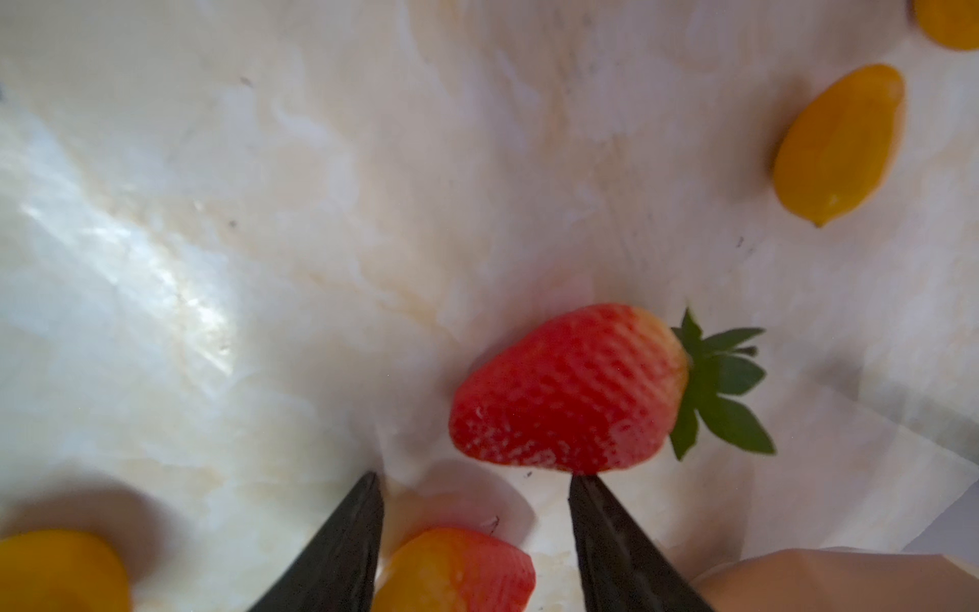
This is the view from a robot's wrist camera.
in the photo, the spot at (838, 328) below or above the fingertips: above
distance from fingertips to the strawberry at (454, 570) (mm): 21
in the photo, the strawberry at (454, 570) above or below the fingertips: below
